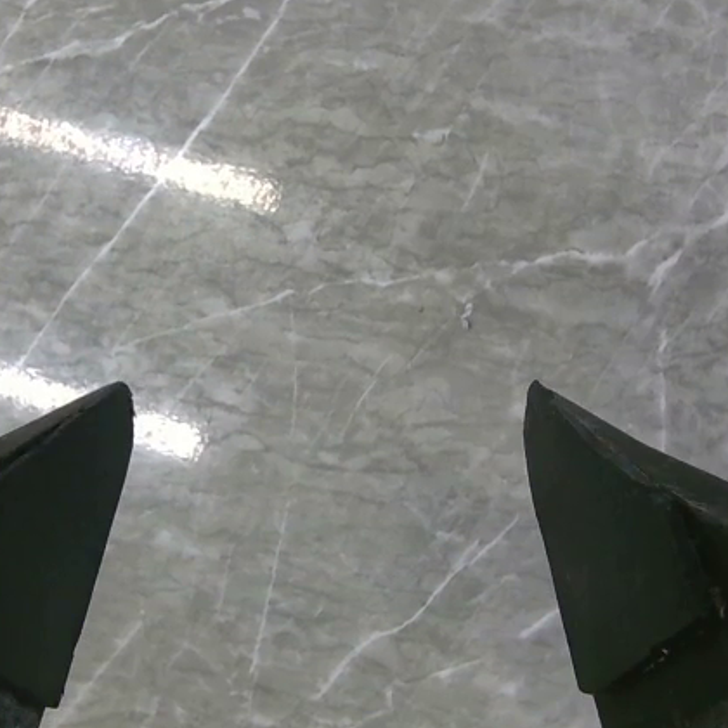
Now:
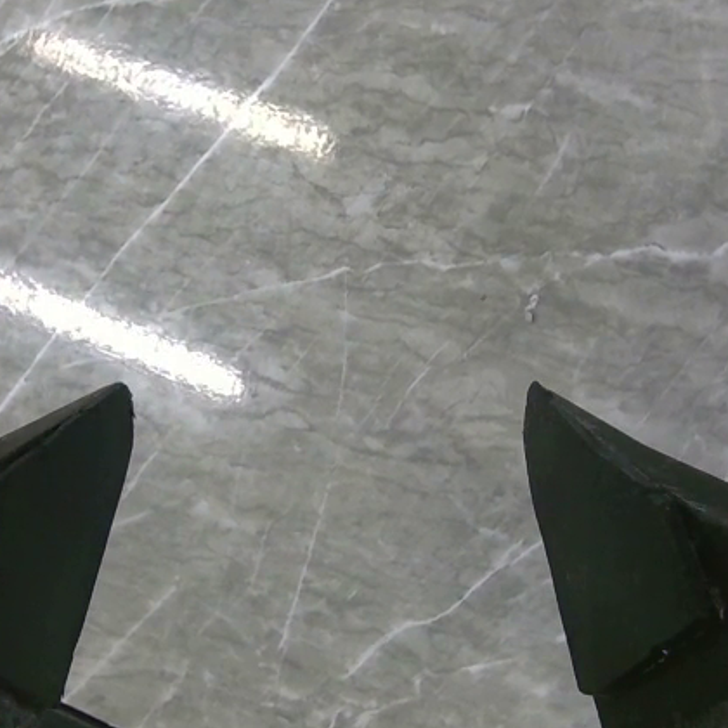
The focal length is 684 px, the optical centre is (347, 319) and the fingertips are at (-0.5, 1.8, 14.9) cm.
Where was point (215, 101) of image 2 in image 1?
[156, 142]
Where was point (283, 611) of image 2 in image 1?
[251, 635]
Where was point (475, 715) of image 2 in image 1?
[448, 721]
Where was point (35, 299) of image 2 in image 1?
out of view
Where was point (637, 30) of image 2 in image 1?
[539, 58]
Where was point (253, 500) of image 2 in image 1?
[214, 525]
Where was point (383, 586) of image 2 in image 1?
[349, 600]
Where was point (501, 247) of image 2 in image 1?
[434, 260]
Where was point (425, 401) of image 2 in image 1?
[375, 412]
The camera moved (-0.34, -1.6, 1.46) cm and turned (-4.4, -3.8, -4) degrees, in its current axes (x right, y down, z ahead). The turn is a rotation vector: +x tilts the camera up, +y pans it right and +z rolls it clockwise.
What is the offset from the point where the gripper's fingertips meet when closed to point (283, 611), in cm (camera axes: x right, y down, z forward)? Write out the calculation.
In image 1: (251, 635)
Lens distortion: small
With the camera's turn undone = (251, 635) rotated by (4.4, 3.8, 4) degrees = (280, 566)
Disparity in y = 566 - 611 = -45 px
Pixels from centre = 566 - 319 = 247 px
Depth = (focal length * move down - pixels from centre * move ahead) / disparity = (684 * (-1.6) - 247 * 1.46) / (-45) = (-1094.4 - 360.62) / (-45) = -1455.02 / (-45) = 32.3 cm
Right of the camera = (x - centre x) * depth / focal length = (283 - 347) * 32.3 / 684 = -3.0 cm
Down from the camera = (y - centre y) * depth / focal length = (611 - 319) * 32.3 / 684 = 13.8 cm
From the fingertips = (right, down, depth) - fingertips = (-3.0, 13.8, 32.3) - (-0.5, 1.8, 14.9) = (-2.5, 12.0, 17.4) cm
Between the fingers? no
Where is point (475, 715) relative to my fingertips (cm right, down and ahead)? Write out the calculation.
In image 1: (448, 721)
Lens distortion: small
With the camera's turn undone = (448, 721) rotated by (4.4, 3.8, 4) degrees = (464, 664)
Disparity in y = 664 - 715 = -51 px
Pixels from centre = 664 - 319 = 345 px
Depth = (focal length * move down - pixels from centre * move ahead) / disparity = (684 * (-1.6) - 345 * 1.46) / (-51) = (-1094.4 - 503.7) / (-51) = -1598.1 / (-51) = 31.3 cm
Right of the camera ≈ 5.9 cm
Down from the camera ≈ 18.4 cm
From the fingertips = (right, down, depth) - fingertips = (5.9, 18.4, 31.3) - (-0.5, 1.8, 14.9) = (6.4, 16.6, 16.4) cm
Between the fingers? no
